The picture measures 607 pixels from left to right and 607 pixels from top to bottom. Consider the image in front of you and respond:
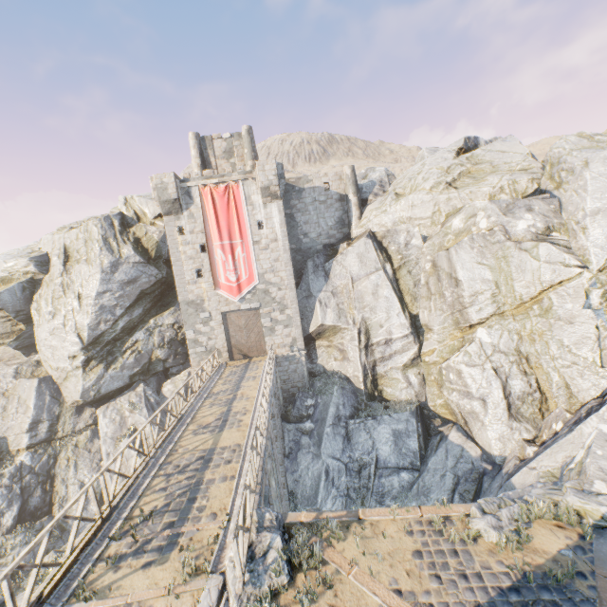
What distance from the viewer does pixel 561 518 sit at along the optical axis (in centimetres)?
645

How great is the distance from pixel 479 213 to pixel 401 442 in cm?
1499

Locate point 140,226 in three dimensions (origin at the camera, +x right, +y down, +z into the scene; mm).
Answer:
(-13558, -6443, 25297)

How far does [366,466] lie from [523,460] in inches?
330

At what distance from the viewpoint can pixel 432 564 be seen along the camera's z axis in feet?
19.6

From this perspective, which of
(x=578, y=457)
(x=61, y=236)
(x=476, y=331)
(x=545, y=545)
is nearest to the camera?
(x=545, y=545)

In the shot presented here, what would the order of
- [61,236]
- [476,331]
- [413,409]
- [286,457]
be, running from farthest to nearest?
1. [61,236]
2. [286,457]
3. [413,409]
4. [476,331]

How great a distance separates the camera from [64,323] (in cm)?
2314

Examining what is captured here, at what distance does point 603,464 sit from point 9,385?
35.2 metres

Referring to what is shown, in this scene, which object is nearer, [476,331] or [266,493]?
[266,493]

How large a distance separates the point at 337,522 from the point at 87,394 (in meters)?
22.8

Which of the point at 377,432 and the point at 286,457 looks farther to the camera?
the point at 286,457

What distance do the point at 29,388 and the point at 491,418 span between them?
105 ft

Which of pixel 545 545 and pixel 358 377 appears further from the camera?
pixel 358 377

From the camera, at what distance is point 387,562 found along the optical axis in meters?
6.14

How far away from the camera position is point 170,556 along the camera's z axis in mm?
6934

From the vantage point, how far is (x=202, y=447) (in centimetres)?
1155

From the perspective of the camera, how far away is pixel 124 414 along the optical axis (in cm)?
2298

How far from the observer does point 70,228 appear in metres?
27.3

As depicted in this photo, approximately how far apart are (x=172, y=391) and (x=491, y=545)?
2344 cm

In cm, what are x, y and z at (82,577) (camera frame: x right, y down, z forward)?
(-485, 599, 664)

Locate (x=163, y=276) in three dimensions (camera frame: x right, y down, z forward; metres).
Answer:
(-11.32, -2.19, 24.56)

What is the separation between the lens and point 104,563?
6.99m
